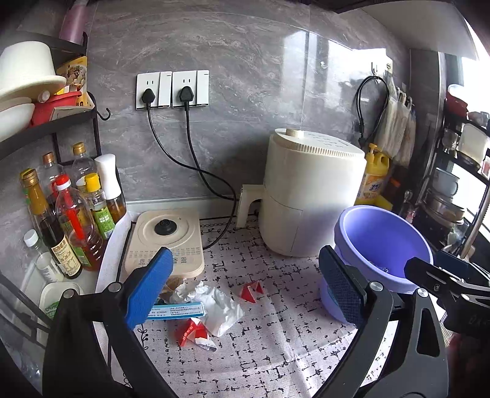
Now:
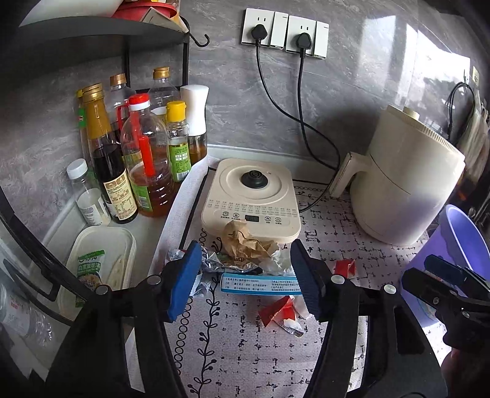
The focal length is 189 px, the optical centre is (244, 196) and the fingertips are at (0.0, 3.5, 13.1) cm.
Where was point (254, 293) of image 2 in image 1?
[158, 318]
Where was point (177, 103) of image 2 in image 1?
[91, 176]
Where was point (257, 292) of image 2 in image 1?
[161, 317]
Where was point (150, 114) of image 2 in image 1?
[72, 190]
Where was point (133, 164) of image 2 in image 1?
[69, 230]
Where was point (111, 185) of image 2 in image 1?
[56, 249]
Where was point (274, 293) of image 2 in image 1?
[175, 317]
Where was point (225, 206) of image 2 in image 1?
[142, 254]
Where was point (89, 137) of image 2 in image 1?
[34, 214]
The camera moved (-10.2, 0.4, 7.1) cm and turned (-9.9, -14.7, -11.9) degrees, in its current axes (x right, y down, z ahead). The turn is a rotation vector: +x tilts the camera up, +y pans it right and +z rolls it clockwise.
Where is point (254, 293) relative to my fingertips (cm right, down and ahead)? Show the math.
Match in image 1: (158, 318)
Lens distortion: too large to triangulate
Depth ≈ 18.7 cm
Right of the camera ≈ 1.0 cm
Down from the camera ≈ 10.6 cm
From the fingertips = (right, down, depth) − fingertips = (1.0, 10.6, 18.7) − (0.0, 3.5, 13.1) = (1.0, 7.1, 5.6) cm
Between the fingers? no
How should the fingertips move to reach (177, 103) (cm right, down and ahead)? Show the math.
Match in image 1: (91, 176)
Lens distortion: significant, but it mostly cancels in the depth
Corrected for the turn = (91, 176) rotated by (9.9, 14.7, 11.9) degrees = (163, 124)
Parallax in y = 124 − 103 = 21 px
Pixels from centre = 124 − 196 = -72 px
Depth = (focal length × move down − pixels from centre × move ahead) ÷ parallax = (189 × 0.4 − (-72) × 7.1) ÷ 21 = (75.6 − (-511.2)) ÷ 21 = 586.8 ÷ 21 = 27.9 cm
Right of the camera ≈ -11.5 cm
Down from the camera ≈ -15.7 cm
From the fingertips = (right, down, depth) − fingertips = (-11.5, -15.7, 27.9) − (0.0, 3.5, 13.1) = (-11.5, -19.2, 14.8) cm
Between the fingers? no
